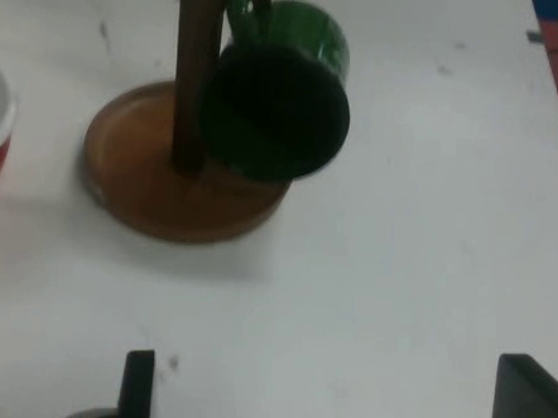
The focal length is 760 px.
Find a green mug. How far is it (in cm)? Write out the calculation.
Location: (273, 110)
Opposite edges: (258, 179), (302, 1)
Span in the image = √((302 − 258)² + (179 − 1)²) = 183 px
Real span ≈ 10.9 cm
Distance = focal length × real span / span in the image = 760 × 10.9 / 183 = 45.3 cm
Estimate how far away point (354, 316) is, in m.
0.481
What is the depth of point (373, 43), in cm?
66.7
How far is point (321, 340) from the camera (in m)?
0.468
